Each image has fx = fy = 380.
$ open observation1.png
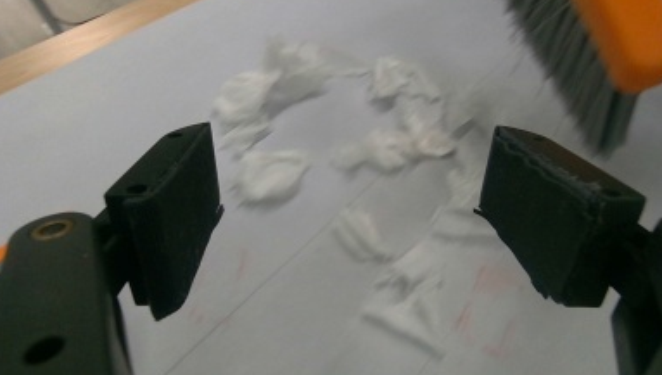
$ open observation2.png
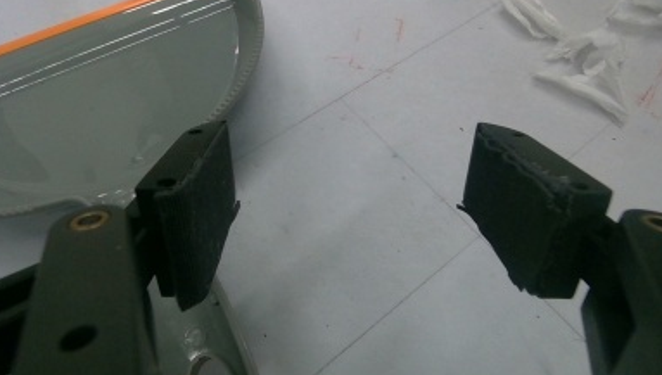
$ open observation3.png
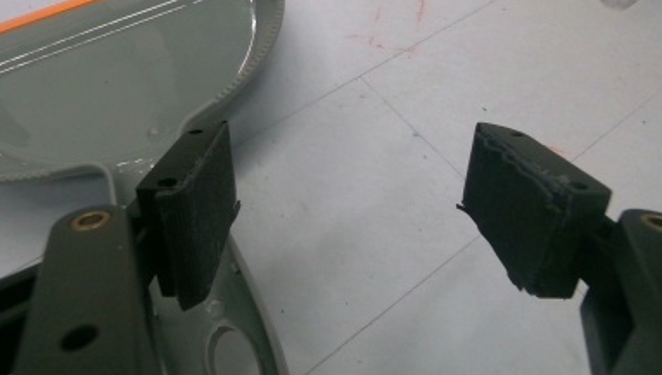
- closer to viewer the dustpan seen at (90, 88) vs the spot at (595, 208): spot at (595, 208)
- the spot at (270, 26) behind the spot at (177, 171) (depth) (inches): 3.0
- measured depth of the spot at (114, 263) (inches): 2.5
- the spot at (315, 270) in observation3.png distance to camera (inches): 5.4
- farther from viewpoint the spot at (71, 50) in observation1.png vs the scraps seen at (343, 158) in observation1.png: spot at (71, 50) in observation1.png
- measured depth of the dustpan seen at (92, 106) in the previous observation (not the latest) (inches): 7.2
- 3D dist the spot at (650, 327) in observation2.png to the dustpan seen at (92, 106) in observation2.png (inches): 8.6
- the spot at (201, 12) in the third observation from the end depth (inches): 15.2
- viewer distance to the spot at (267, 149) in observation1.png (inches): 10.6
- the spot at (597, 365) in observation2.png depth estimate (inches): 2.7
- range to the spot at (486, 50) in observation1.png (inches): 13.3
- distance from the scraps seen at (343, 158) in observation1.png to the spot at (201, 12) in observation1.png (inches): 9.9
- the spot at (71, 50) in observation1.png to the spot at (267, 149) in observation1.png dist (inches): 10.8
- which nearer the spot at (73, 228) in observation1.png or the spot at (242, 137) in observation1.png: spot at (73, 228) in observation1.png
